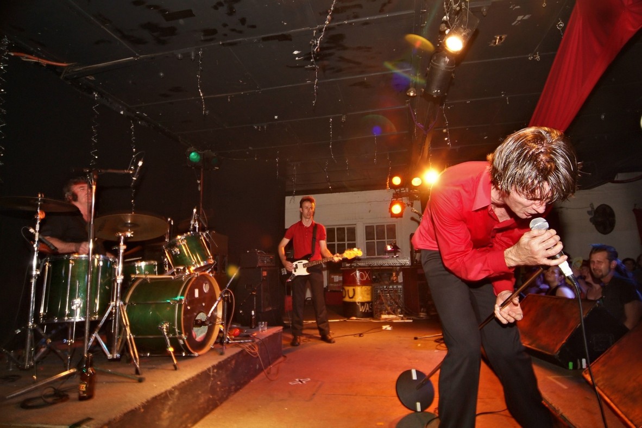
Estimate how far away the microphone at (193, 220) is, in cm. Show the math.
Opposite edges: (196, 206), (196, 231)
Actual span across the line of sight ≈ 34.1 cm
Span in the image = 231 - 206 = 25 px
Focal length ≈ 360 px
Depth = focal length * actual span / span in the image = 360 * 34.1 / 25 = 491.0 cm
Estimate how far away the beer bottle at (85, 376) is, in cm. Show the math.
Opposite edges: (89, 352), (85, 400)
Actual span across the line of sight ≈ 30.3 cm
Span in the image = sqrt((89 - 85)^2 + (400 - 352)^2) = 48 px
Depth = focal length * actual span / span in the image = 360 * 30.3 / 48 = 227.2 cm
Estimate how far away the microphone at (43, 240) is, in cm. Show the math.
Opposite edges: (26, 227), (57, 251)
Actual span across the line of sight ≈ 35.2 cm
Span in the image = sqrt((57 - 26)^2 + (251 - 227)^2) = 39 px
Depth = focal length * actual span / span in the image = 360 * 35.2 / 39 = 324.9 cm
